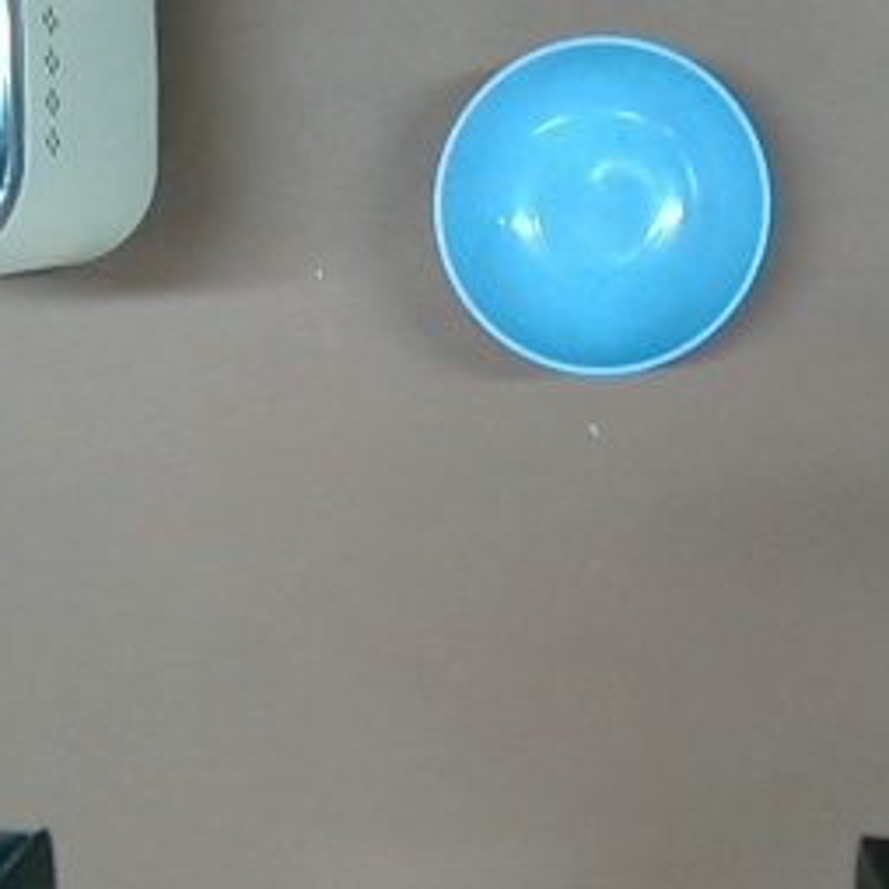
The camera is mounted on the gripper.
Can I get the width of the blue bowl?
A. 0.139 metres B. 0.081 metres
A.

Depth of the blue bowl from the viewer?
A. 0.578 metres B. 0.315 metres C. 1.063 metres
A.

